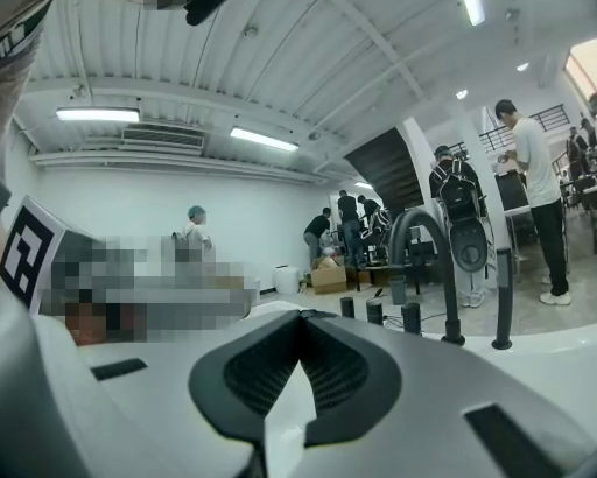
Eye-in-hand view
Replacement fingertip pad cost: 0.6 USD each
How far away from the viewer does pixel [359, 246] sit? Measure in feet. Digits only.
8.4

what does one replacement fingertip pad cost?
0.6 USD

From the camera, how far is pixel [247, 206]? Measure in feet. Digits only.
11.5

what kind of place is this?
A large indoor space with white walls, a white ribbed ceiling and a staircase, something like a workshop or lab.

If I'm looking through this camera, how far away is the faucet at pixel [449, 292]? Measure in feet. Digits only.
0.9

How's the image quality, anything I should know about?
It's a bit soft with wide-angle distortion, and a patch on the left is pixelated.

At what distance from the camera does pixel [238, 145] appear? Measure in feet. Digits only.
9.5

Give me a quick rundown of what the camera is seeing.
A gripper with dark, ridged fingertips is in the foreground, over a white surface with a dark curved faucet behind it. Further back is a large white room with several people standing around, some near cardboard boxes and one wearing a backpack. Part of the left side is pixelated, and a black-and-white square marker is visible at the far left.

